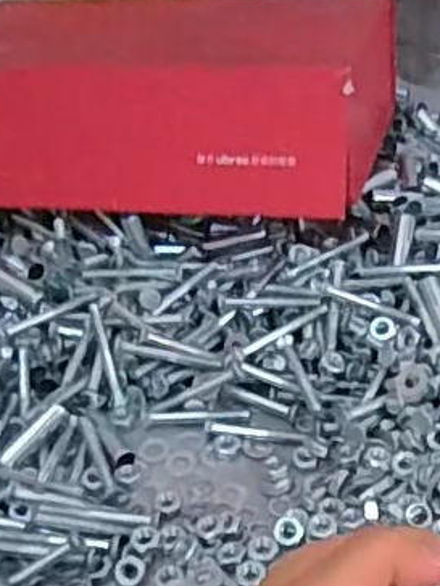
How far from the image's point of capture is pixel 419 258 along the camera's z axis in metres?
0.500

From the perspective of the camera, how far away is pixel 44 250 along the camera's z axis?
546 mm

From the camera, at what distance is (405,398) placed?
0.441 meters

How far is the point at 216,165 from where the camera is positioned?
50.9 centimetres

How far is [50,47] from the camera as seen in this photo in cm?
59.6

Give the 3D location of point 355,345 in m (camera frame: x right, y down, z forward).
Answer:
(0.072, 0.028, 0.473)

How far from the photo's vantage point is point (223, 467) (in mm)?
444

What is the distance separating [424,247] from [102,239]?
19.2 cm

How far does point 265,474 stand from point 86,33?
320 mm

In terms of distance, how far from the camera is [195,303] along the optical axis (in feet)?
1.706

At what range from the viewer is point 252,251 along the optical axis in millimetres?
547

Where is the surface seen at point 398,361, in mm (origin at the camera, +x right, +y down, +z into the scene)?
(92, 35, 456)

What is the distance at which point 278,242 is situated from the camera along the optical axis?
21.46 inches

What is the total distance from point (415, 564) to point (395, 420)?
0.181 metres

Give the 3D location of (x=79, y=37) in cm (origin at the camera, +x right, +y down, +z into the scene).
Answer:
(-8.7, -16.1, 59.8)
